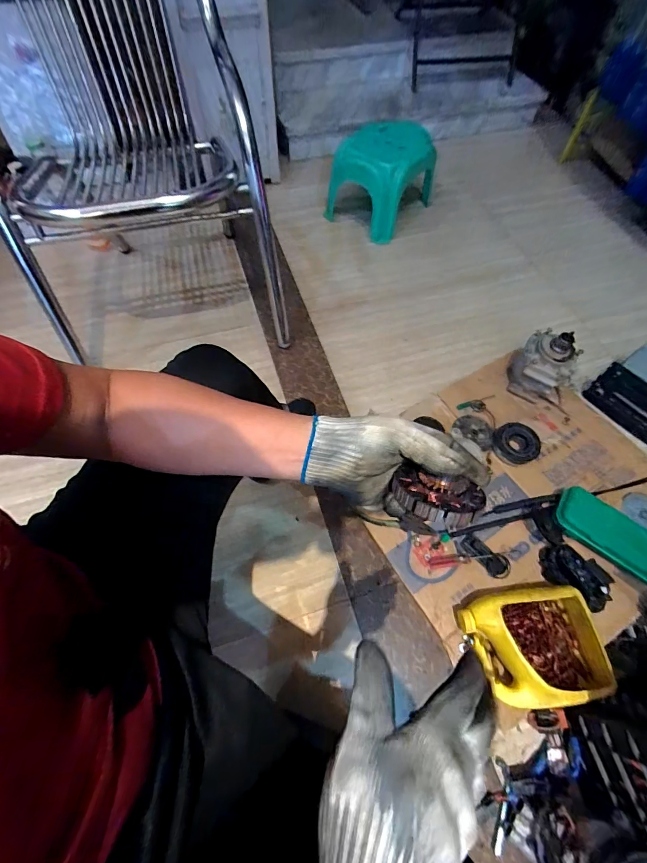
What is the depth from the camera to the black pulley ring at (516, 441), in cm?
91.3
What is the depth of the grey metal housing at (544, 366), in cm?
94.8
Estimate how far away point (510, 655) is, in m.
0.64
